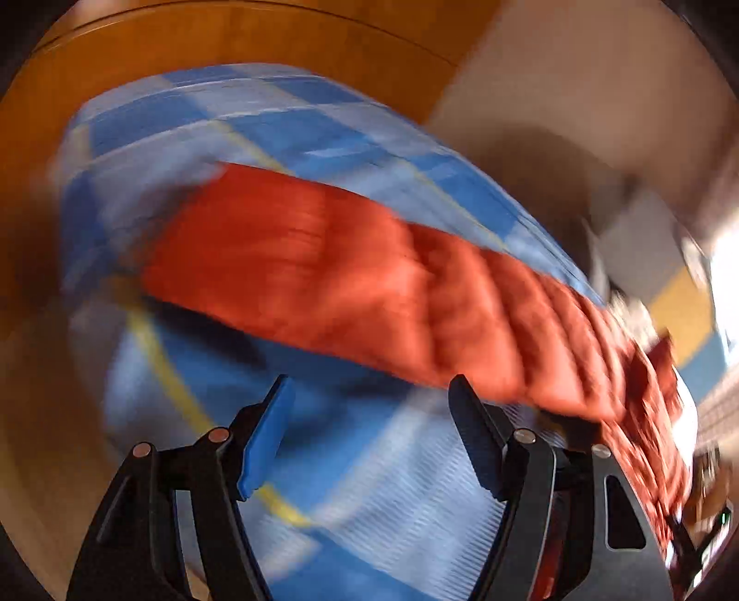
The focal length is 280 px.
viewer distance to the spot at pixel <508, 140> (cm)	104.3
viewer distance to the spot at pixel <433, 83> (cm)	96.4
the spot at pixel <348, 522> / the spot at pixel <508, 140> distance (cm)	146.1
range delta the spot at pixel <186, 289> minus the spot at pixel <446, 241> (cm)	-9.8
